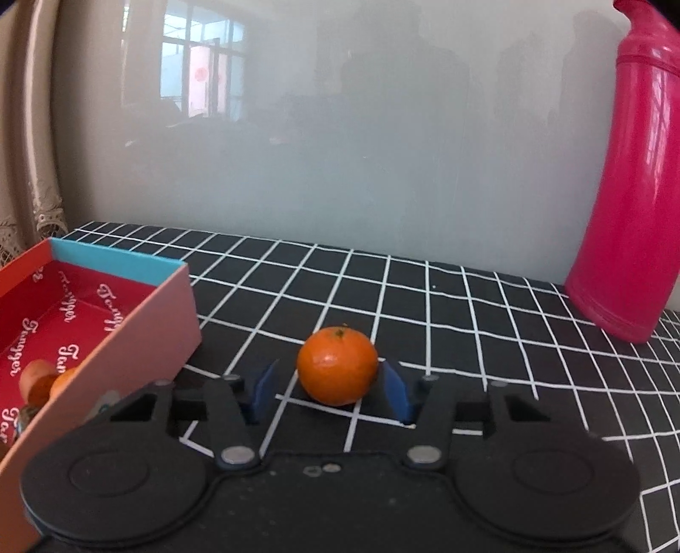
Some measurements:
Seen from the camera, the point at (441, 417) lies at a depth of 6.9 cm.
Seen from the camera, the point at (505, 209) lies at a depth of 30.7 cm.
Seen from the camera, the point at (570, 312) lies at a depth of 26.0 cm.
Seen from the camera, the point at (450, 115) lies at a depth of 27.4 cm.
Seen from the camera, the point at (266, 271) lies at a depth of 28.4 cm.
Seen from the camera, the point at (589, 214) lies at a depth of 27.9 cm.
